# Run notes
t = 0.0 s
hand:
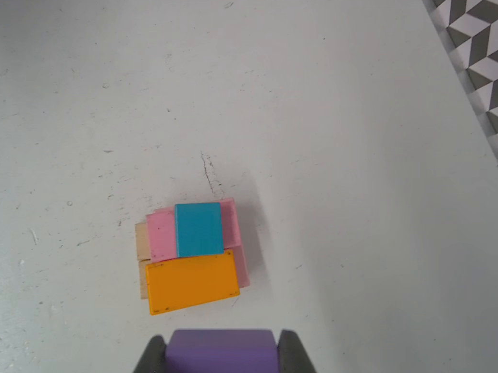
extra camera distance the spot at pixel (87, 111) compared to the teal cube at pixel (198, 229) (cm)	3.7
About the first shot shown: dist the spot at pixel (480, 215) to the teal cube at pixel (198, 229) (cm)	28.8
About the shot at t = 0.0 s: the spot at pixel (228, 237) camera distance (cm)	22.1
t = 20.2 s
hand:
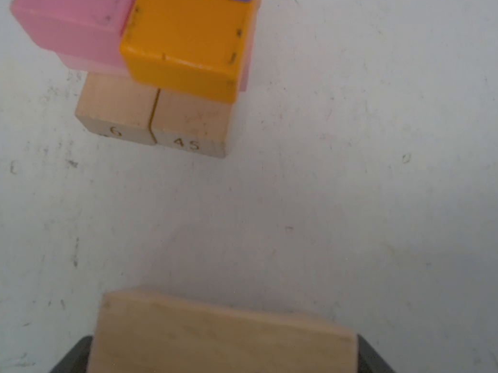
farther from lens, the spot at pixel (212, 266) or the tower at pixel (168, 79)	spot at pixel (212, 266)
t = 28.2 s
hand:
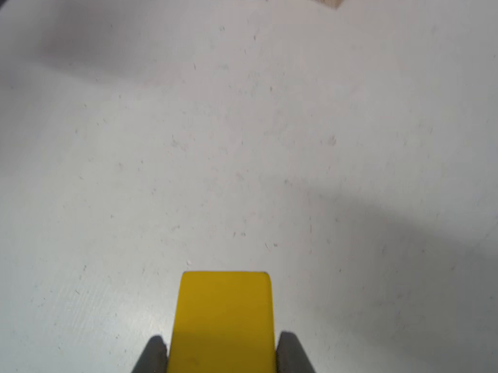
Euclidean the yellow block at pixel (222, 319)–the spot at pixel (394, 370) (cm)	13.7
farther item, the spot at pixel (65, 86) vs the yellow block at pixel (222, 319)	spot at pixel (65, 86)
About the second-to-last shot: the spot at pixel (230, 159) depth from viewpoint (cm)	11.2
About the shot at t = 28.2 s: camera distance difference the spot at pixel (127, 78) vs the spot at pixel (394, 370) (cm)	6.4
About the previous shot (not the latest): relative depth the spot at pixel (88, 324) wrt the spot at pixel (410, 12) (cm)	-3.8
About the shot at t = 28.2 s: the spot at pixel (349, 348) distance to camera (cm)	18.8
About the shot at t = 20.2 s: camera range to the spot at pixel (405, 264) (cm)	11.1
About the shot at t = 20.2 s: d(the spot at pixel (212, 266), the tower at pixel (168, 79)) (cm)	5.6
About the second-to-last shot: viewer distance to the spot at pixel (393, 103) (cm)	12.3
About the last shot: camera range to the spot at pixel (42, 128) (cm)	25.2
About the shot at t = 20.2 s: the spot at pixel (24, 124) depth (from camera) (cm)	10.4
